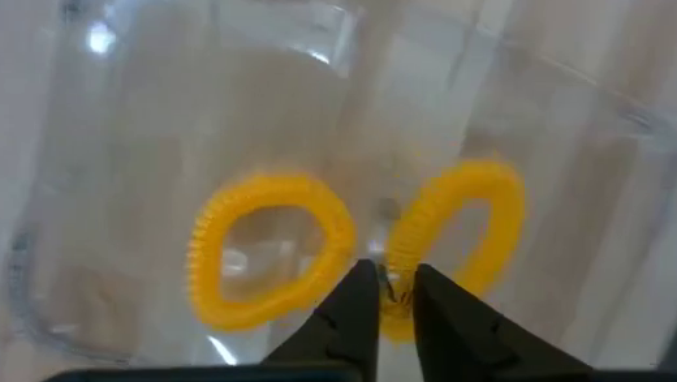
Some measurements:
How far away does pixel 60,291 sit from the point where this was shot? roughly 13.6 cm
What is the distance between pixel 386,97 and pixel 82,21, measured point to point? roughly 9.1 cm
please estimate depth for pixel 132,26 roughly 12.5 cm
